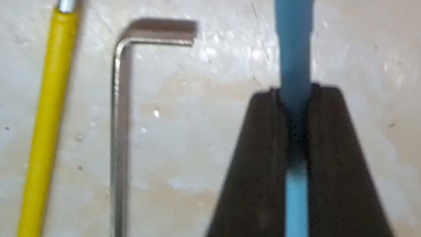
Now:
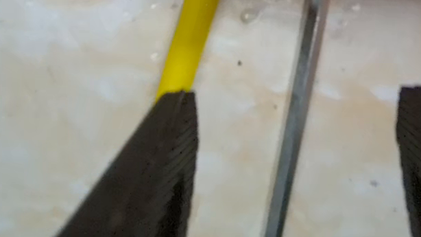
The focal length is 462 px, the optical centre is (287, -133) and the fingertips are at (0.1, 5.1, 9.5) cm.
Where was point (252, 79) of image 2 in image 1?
[89, 178]
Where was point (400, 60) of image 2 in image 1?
[181, 161]
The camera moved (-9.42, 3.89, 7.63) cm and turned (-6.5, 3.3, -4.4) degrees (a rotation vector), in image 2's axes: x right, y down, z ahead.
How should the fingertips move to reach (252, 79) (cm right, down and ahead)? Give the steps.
Match in image 1: (89, 178)
Lens distortion: small
Without the rotation = (89, 178) rotated by (6.5, -3.3, 4.4) degrees = (50, 98)
Disparity in x = 50 - 252 = -202 px
Pixels from centre = 50 - 287 = -237 px
Depth = (focal length · move right - pixels from centre · move ahead) / disparity = (462 · (-9.42) - (-237) · 7.63) / (-202) = (-4352.04 - (-1808.31)) / (-202) = -2543.73 / (-202) = 12.6 cm
Right of the camera ≈ -1.0 cm
Down from the camera ≈ 5.4 cm
Offset = (right, down, depth) - fingertips = (-1.0, 5.4, 12.6) - (0.1, 5.1, 9.5) = (-1.1, 0.3, 3.1) cm
Between the fingers? no
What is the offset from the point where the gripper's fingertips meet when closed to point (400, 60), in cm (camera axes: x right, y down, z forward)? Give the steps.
Match in image 1: (181, 161)
Lens distortion: small
Without the rotation = (181, 161) rotated by (6.5, -3.3, 4.4) degrees = (141, 87)
Disparity in x = 141 - 400 = -259 px
Pixels from centre = 141 - 287 = -146 px
Depth = (focal length · move right - pixels from centre · move ahead) / disparity = (462 · (-9.42) - (-146) · 7.63) / (-259) = (-4352.04 - (-1113.98)) / (-259) = -3238.06 / (-259) = 12.5 cm
Right of the camera ≈ 3.1 cm
Down from the camera ≈ 4.9 cm
Offset = (right, down, depth) - fingertips = (3.1, 4.9, 12.5) - (0.1, 5.1, 9.5) = (3.0, -0.2, 3.0) cm
Between the fingers? no
